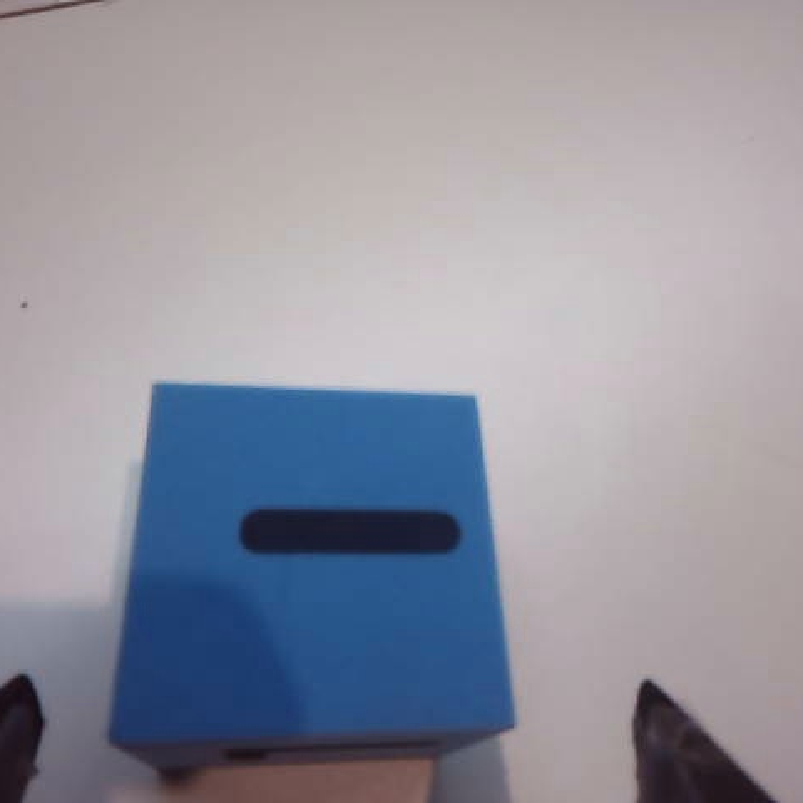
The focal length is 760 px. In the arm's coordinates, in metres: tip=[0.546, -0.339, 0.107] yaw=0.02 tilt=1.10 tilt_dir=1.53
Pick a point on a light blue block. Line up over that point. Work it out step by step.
Light blue block: pixel (310, 567)
Where the gripper would land: (332, 710)
Offset right in the image ≈ -0.005 m
Offset up in the image ≈ 0.018 m
Image right, in the arm's axes = (cos(yaw), sin(yaw)) = (cos(0.02), sin(0.02)) = (1.000, 0.020)
Image up, in the arm's axes = (-sin(yaw), cos(yaw)) = (-0.020, 1.000)
Move = offset right × image right + offset up × image up = -0.005 × (1.000, 0.020) + 0.018 × (-0.020, 1.000) = (-0.005, 0.018) m
Goal = tip + move = (0.546, -0.339) + (-0.005, 0.018) = (0.541, -0.321) m
Length of the move = √((-0.005)² + 0.018²) = 0.019 m
Lined up before the move (within 0.02 m)? 0.019 < 0.02, so yes
